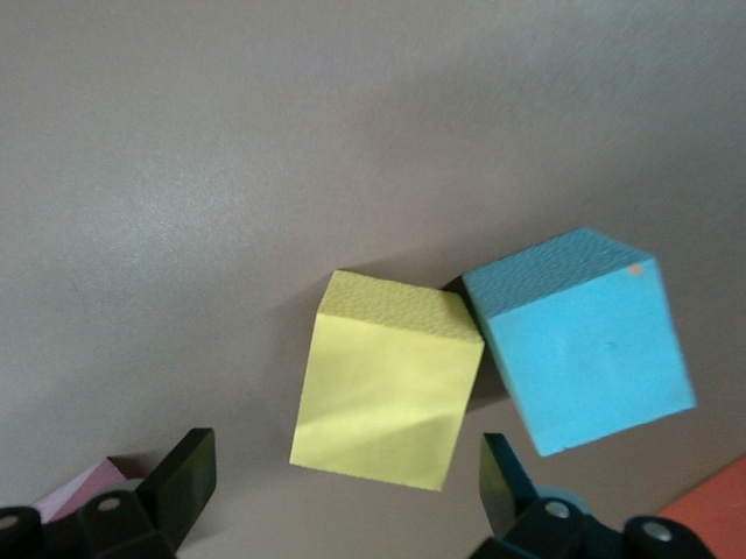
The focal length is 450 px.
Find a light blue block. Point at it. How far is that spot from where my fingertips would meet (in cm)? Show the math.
Where the fingertips would meet: pixel (348, 455), depth ≈ 16.4 cm
Light blue block: pixel (581, 340), depth ≈ 15.6 cm
Ahead = object depth - fingertip depth = 15.6 - 16.4 = -0.8 cm
Right of the fingertips ≈ 8.1 cm
Down from the fingertips ≈ -4.3 cm
Straight-line distance = √(ahead² + right² + down²) = √((-0.8)² + 8.1² + (-4.3)²) = 9.2 cm
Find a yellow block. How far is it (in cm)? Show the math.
Location: (387, 382)
Edges: (307, 365), (469, 398)
Size in the image = √((469 - 307)² + (398 - 365)²) = 165 px
True size ≈ 5.9 cm
Depth = focal length · true size / size in the image = 450 · 5.9 / 165 = 16.1 cm
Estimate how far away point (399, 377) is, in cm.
16.0
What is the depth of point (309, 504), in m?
0.25
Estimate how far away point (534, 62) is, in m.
0.18
